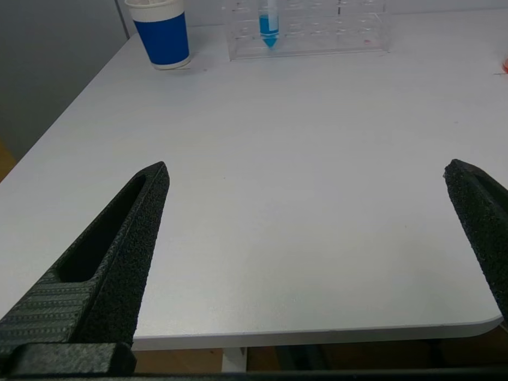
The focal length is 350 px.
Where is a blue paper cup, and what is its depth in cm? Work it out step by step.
Location: (159, 16)
Edges: (139, 34), (185, 24)
Size in the image = √((185 − 139)² + (34 − 24)²) = 47 px
Actual size ≈ 6.5 cm
Depth = focal length × actual size / size in the image = 350 × 6.5 / 47 = 48.4 cm
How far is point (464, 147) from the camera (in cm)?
33.8
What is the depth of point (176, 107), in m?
0.43
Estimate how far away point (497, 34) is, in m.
0.55
